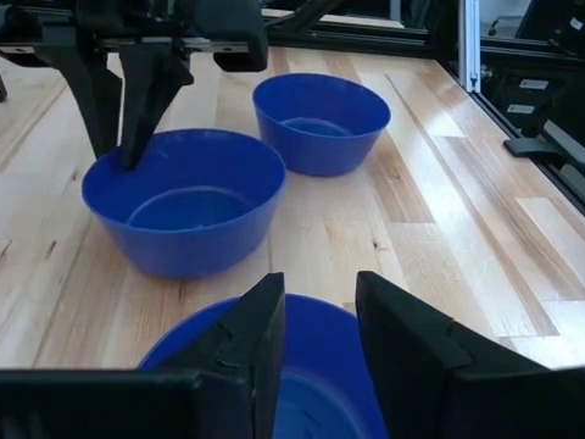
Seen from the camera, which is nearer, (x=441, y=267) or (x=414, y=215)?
(x=441, y=267)

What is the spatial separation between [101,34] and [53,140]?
14.5 cm

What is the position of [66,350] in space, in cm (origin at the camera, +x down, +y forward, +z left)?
(6.7, 19.9, 11.6)

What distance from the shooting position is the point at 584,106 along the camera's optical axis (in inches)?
86.56

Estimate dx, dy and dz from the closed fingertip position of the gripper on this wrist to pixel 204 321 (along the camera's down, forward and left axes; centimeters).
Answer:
(2.4, 6.1, 4.7)

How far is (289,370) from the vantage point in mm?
198

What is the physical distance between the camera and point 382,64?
22.22 inches

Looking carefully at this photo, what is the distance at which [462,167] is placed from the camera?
37.8 centimetres

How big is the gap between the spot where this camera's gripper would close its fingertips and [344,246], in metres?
0.173

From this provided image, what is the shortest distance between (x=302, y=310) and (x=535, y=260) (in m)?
0.203

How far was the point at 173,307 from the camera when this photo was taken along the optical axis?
0.226 m

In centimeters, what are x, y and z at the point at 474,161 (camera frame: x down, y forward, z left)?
(-5.7, 38.9, -17.9)

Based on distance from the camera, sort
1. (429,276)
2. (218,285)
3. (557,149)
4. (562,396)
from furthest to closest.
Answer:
(557,149)
(429,276)
(218,285)
(562,396)

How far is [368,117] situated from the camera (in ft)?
1.203

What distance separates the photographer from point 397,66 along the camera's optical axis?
567 millimetres

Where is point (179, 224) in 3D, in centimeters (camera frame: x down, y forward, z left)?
(0.4, 26.7, 7.7)

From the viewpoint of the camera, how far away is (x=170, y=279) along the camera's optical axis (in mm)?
240

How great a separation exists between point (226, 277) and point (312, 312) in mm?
78

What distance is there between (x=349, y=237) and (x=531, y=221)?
16.2 cm

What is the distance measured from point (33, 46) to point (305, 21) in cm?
41.6

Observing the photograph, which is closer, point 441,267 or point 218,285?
point 218,285

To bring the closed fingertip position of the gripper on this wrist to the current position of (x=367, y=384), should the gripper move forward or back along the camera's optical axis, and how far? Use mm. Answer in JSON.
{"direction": "forward", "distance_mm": 69}

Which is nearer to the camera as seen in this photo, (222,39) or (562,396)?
(562,396)

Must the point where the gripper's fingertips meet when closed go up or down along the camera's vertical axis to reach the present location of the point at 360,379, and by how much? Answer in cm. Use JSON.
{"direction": "down", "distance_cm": 5.4}

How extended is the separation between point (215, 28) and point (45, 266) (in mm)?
173

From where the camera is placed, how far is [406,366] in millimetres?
74

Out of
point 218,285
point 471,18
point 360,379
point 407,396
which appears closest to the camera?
point 407,396
